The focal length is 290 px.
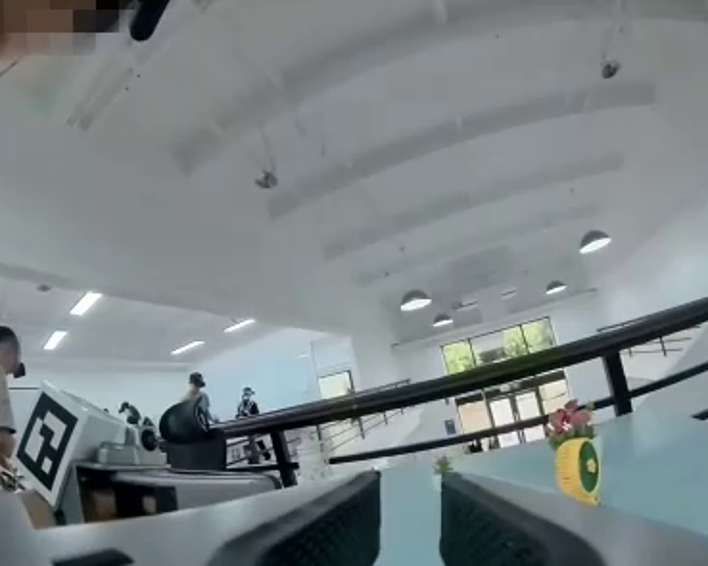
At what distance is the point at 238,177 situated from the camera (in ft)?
10.707

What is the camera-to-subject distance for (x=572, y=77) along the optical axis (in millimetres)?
2386

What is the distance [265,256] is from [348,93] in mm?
2616

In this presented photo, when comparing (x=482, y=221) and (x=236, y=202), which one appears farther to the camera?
(x=482, y=221)

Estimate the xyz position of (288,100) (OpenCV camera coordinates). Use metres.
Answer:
(-0.640, -1.664, 2.539)

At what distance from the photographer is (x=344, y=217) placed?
14.817 ft

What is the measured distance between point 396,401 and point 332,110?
2.846 metres

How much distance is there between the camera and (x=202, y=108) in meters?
2.376

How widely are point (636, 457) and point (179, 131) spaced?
3.554 metres

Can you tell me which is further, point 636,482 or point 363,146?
point 363,146

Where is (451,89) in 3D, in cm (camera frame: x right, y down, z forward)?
(91.6, -204.9, 267.6)

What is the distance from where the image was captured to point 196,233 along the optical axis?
3.457 metres

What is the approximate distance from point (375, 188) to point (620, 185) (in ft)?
14.661

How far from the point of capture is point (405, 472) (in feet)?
2.579

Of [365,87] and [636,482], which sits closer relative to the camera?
[636,482]

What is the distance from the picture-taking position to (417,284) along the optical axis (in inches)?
244.92

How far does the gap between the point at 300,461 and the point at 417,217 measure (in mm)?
4388

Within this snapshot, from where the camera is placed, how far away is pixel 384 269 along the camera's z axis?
231.66 inches

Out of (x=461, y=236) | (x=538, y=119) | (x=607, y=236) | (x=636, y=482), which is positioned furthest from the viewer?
(x=461, y=236)

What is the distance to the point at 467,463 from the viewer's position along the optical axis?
70.0cm

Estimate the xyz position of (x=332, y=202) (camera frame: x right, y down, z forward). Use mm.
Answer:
(-312, -1132, 4133)

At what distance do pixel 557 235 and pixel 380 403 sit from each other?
5863 millimetres

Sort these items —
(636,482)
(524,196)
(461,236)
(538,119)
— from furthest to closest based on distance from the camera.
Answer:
(461,236) → (524,196) → (538,119) → (636,482)
